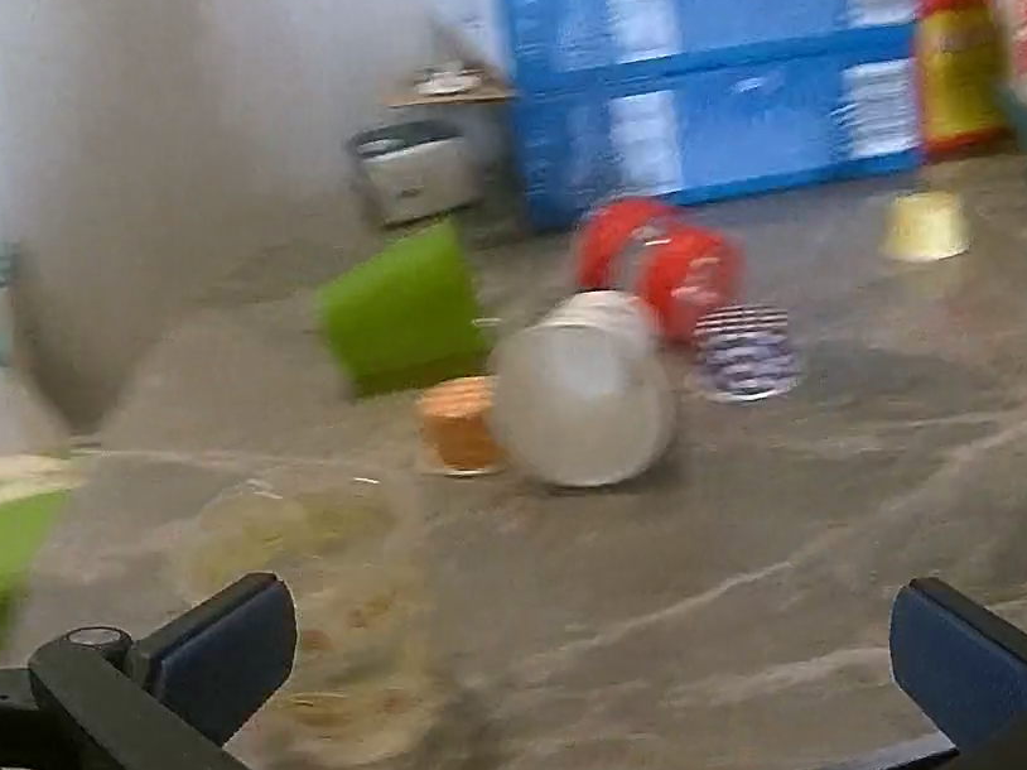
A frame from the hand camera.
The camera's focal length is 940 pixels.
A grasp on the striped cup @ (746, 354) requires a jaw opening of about 1.8 inches.
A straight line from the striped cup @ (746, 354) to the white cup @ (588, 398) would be 3.6 inches long.
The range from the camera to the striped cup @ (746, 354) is 16.6 inches.
